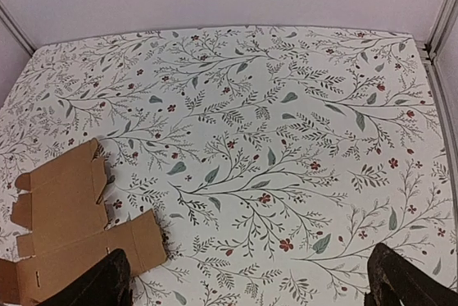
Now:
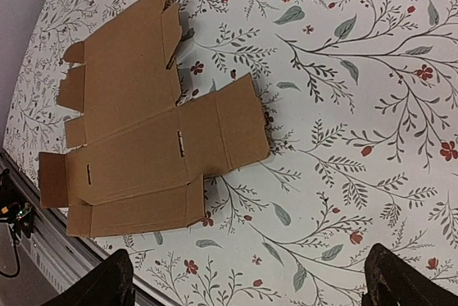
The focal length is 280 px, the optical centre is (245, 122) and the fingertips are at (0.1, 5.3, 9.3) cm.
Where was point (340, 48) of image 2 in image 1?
[208, 189]
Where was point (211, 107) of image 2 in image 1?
[128, 231]
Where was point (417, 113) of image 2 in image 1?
[260, 225]
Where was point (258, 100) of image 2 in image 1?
[158, 226]
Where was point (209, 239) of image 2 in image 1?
out of view
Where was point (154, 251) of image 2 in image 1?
out of view
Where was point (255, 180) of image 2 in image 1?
[160, 277]
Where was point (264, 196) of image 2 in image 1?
[167, 287]
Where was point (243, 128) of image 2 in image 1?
[149, 244]
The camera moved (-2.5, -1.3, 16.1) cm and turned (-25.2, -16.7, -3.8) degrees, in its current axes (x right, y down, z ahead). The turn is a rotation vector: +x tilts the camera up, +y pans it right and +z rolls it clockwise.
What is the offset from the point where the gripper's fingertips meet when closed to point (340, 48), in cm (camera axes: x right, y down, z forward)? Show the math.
Match in image 1: (208, 189)
Lens distortion: too large to triangulate
Estimated depth ~ 25.8 cm
Right of the camera ~ 9.3 cm
Down from the camera ~ -7.2 cm
Offset = (right, down, depth) - fingertips = (9.3, -7.2, 25.8) - (0.1, 5.3, 9.3) = (9.2, -12.5, 16.5) cm
Between the fingers? no
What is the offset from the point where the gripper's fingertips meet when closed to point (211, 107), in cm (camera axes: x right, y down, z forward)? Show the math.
Match in image 1: (128, 231)
Lens distortion: too large to triangulate
Estimated depth ~ 30.0 cm
Right of the camera = (x - centre x) * depth / focal length = (211 - 245) * 30.0 / 280 = -3.6 cm
Down from the camera = (y - centre y) * depth / focal length = (107 - 122) * 30.0 / 280 = -1.6 cm
Offset = (right, down, depth) - fingertips = (-3.6, -1.6, 30.0) - (0.1, 5.3, 9.3) = (-3.7, -6.9, 20.7) cm
Between the fingers? no
